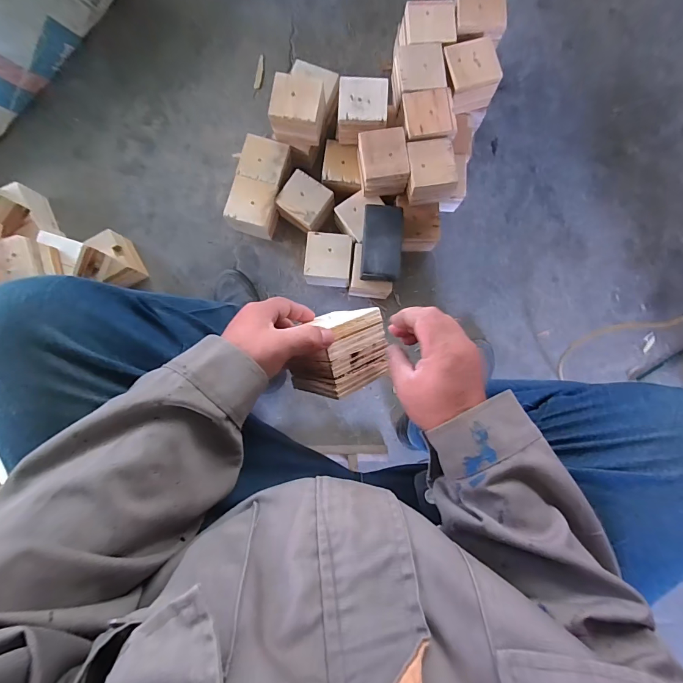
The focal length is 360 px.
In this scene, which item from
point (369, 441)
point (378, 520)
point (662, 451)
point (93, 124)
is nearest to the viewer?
point (378, 520)

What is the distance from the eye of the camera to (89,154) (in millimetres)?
871

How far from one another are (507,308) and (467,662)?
2.403ft

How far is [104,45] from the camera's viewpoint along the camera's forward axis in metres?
0.930

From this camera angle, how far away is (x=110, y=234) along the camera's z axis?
0.764 metres

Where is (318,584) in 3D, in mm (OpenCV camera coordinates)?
(-14, 146, 220)

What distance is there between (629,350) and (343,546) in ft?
2.767

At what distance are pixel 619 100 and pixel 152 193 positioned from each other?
111.4 centimetres

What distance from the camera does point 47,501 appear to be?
0.252 m

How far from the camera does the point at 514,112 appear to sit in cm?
84.9

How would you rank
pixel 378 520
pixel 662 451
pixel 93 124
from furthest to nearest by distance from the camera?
1. pixel 93 124
2. pixel 662 451
3. pixel 378 520

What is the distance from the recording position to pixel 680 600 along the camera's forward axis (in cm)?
78.4

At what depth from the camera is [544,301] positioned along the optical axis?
810 millimetres

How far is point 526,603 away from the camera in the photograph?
20.5 cm

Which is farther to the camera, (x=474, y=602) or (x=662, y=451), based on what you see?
(x=662, y=451)

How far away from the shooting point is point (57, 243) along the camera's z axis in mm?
672

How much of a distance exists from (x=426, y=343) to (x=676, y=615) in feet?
3.206

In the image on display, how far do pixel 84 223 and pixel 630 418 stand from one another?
1084mm

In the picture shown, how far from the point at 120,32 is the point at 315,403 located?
3.466ft

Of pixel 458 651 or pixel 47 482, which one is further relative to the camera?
pixel 47 482

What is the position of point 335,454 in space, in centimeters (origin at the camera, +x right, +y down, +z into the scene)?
(-1.3, 23.4, 75.6)

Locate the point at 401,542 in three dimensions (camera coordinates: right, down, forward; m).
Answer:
(0.038, 0.127, 0.231)

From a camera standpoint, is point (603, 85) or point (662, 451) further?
point (603, 85)
